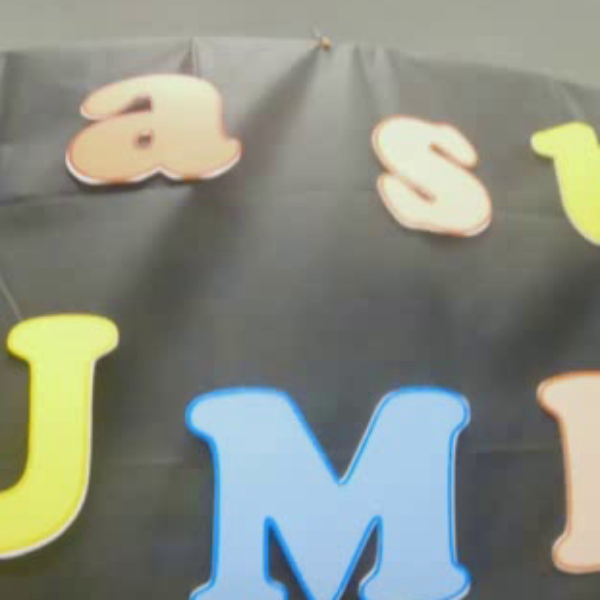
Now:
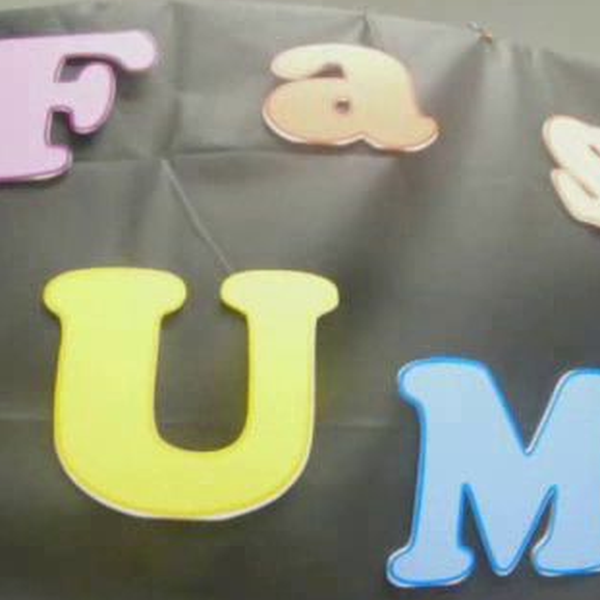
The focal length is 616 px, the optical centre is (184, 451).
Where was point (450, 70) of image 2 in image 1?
[274, 86]
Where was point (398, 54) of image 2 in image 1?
[214, 78]
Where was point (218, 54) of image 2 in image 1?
[40, 102]
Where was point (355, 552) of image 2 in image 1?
[158, 588]
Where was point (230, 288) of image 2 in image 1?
[16, 336]
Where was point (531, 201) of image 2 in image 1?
[352, 213]
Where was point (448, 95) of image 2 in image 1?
[268, 113]
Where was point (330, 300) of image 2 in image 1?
[111, 340]
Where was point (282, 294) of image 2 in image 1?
[63, 338]
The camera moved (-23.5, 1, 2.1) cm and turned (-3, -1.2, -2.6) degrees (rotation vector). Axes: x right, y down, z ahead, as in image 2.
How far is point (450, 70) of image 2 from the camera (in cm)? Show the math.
Same point in image 1: (274, 86)
Lens distortion: too large to triangulate
Depth ~ 74.2 cm
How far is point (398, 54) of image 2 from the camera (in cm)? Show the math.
Same point in image 1: (214, 78)
Lens distortion: too large to triangulate
Depth ~ 74.7 cm
